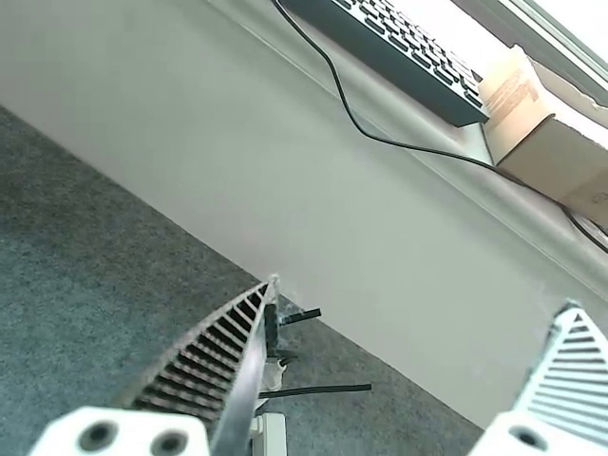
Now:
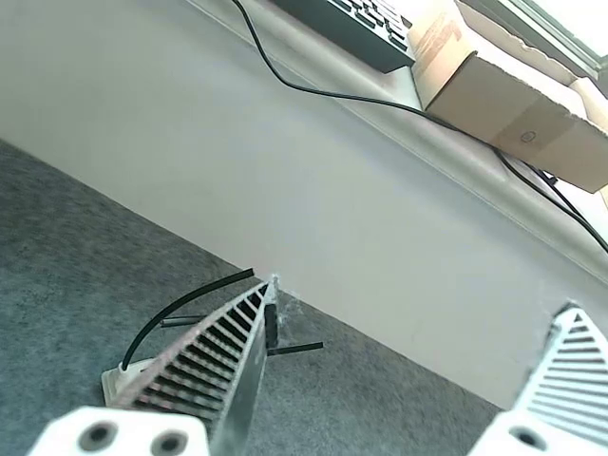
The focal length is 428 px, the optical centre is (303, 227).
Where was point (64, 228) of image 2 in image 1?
[132, 248]
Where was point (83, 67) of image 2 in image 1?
[168, 103]
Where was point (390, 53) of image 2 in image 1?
[466, 109]
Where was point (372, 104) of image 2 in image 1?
[446, 157]
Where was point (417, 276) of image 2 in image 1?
[470, 325]
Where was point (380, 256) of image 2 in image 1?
[433, 302]
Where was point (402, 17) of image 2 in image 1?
[472, 71]
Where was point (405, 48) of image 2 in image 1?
[480, 105]
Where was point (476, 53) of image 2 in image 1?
[554, 116]
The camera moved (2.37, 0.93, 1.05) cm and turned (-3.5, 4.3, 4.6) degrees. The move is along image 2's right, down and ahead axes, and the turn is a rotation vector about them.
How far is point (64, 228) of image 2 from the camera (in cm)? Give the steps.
Same point in image 1: (132, 248)
Lens distortion: small
Without the rotation = (132, 248) rotated by (3.5, -4.3, -4.6) degrees = (95, 238)
Shift in x = 95 - 64 = 31 px
Pixels from centre = 95 - 303 = -208 px
Depth = (focal length * move right - pixels from centre * move ahead) / shift = (428 * 2.37 - (-208) * 1.05) / 31 = (1014.36 - (-218.4)) / 31 = 1232.76 / 31 = 39.8 cm
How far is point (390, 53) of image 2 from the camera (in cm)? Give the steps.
Same point in image 1: (466, 109)
Lens distortion: small
Without the rotation = (466, 109) rotated by (3.5, -4.3, -4.6) degrees = (422, 72)
Shift in x = 422 - 390 = 32 px
Pixels from centre = 422 - 303 = 119 px
Depth = (focal length * move right - pixels from centre * move ahead) / shift = (428 * 2.37 - 119 * 1.05) / 32 = (1014.36 - 124.95) / 32 = 889.41 / 32 = 27.8 cm
